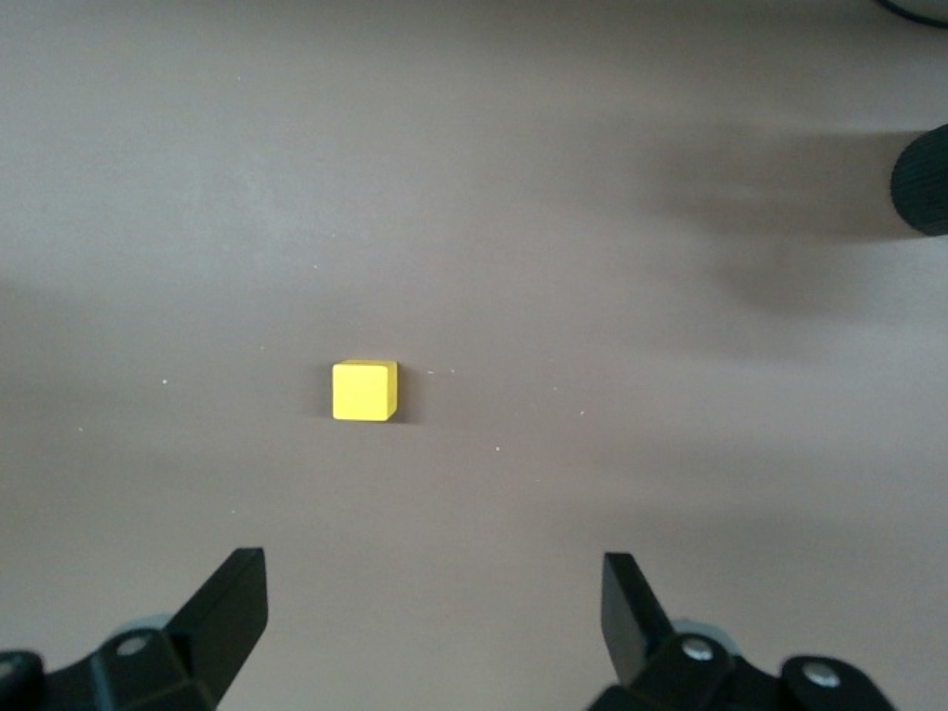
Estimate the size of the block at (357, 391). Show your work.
Physical size ~ 5.9 cm
Endpoints: (332, 391), (399, 391)
Size in pixels = 399 - 332 = 67 px
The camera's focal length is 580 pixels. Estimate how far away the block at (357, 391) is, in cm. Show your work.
Depth = focal length * physical size / size in pixels = 580 * 5.9 / 67 = 51.1 cm
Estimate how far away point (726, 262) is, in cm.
53.5
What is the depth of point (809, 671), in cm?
9.6
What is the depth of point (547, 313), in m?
0.545
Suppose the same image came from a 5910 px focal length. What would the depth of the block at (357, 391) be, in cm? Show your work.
Depth = focal length * physical size / size in pixels = 5910 * 5.9 / 67 = 520.4 cm
